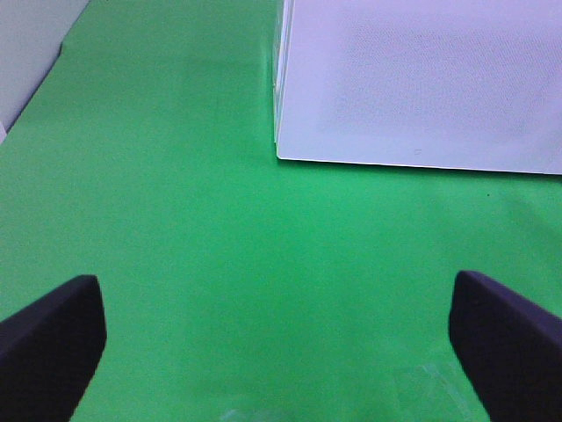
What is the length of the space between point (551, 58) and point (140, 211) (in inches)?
18.21

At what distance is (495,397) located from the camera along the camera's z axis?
0.102 metres

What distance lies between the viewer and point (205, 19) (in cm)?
80.3

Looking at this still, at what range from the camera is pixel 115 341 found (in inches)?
15.07

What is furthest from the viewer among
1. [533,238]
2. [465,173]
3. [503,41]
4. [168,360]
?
[465,173]

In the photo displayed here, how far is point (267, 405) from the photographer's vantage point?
355mm

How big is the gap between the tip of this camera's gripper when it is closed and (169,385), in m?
0.286

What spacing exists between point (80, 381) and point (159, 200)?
1.314ft

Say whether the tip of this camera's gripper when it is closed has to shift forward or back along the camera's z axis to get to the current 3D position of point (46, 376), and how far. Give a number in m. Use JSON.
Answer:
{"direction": "back", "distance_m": 0.028}

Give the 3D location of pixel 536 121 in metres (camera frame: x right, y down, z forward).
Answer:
(0.296, -0.080, 0.503)

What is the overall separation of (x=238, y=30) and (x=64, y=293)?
2.457 feet

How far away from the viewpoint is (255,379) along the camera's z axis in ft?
1.210

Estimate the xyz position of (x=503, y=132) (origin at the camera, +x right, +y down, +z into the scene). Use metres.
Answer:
(0.263, -0.070, 0.513)

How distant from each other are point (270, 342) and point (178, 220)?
0.171 m

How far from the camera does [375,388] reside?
371 millimetres

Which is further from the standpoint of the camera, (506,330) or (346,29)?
(346,29)

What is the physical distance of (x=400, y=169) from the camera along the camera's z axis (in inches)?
22.13

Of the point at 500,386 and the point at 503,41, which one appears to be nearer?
the point at 500,386

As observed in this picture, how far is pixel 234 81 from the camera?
67.3 cm

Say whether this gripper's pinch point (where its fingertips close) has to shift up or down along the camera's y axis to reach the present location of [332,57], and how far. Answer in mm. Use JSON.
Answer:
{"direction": "up", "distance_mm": 167}

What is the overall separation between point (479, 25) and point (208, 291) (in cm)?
36.6

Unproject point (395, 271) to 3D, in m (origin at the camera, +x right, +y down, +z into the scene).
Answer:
(0.121, 0.083, 0.454)

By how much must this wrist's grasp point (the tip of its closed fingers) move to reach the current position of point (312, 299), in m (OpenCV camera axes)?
(0.032, 0.073, 0.303)

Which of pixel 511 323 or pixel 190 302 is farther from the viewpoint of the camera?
pixel 190 302

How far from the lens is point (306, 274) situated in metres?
0.443

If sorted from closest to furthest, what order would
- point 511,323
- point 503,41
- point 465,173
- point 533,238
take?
point 511,323
point 503,41
point 533,238
point 465,173

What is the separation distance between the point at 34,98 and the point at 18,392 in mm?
626
